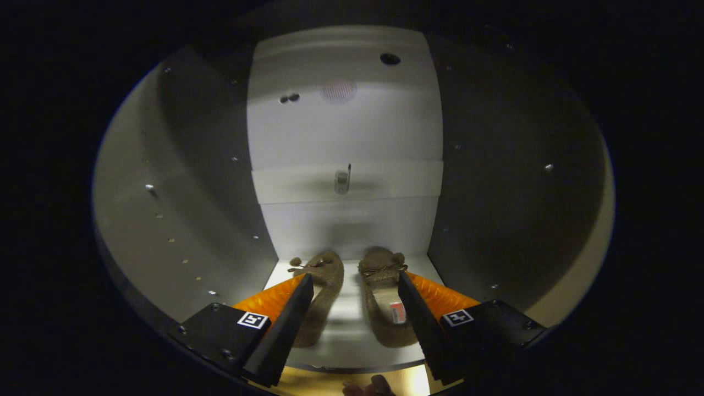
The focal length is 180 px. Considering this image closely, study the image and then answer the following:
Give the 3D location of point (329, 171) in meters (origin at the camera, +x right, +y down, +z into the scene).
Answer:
(-0.045, -0.064, 0.293)

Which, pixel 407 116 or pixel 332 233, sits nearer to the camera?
pixel 407 116

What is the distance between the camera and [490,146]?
15.7 centimetres

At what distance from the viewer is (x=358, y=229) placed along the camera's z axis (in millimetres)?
346

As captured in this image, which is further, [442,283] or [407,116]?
[442,283]

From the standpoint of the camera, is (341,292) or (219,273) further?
(341,292)

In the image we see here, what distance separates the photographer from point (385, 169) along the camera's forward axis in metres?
0.292

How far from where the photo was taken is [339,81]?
0.737ft

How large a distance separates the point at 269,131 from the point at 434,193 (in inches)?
12.66

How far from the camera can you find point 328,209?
0.324m

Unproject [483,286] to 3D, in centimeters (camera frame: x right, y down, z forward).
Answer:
(16.8, 12.4, 17.1)

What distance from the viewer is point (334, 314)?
243mm

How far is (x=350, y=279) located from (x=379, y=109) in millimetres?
353

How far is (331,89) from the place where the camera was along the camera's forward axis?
23.2 cm

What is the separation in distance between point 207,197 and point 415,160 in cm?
32.6

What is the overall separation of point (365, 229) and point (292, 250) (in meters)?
0.172

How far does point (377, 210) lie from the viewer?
0.328m

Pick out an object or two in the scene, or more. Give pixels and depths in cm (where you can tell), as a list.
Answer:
- small metal fitting (342, 180): 30.0 cm
- open shoe cabinet (346, 137): 26.8 cm
- yellowish floor (329, 382)
